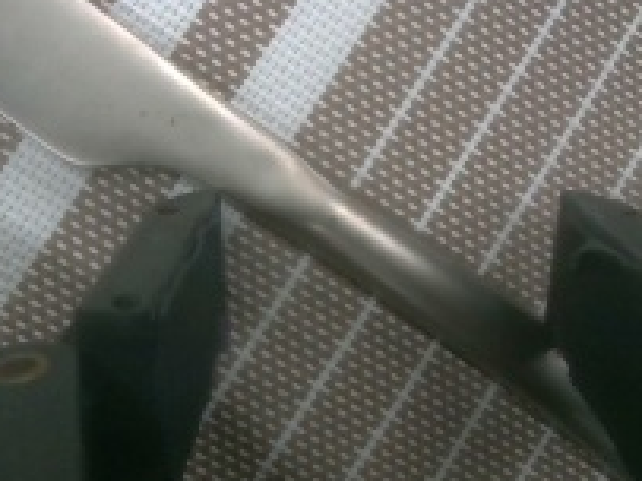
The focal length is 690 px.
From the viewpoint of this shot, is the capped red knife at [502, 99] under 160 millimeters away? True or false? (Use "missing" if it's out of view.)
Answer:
missing
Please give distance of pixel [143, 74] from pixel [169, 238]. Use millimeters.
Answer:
~40 millimeters
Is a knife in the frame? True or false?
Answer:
True
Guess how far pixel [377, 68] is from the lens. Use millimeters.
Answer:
~115 millimeters
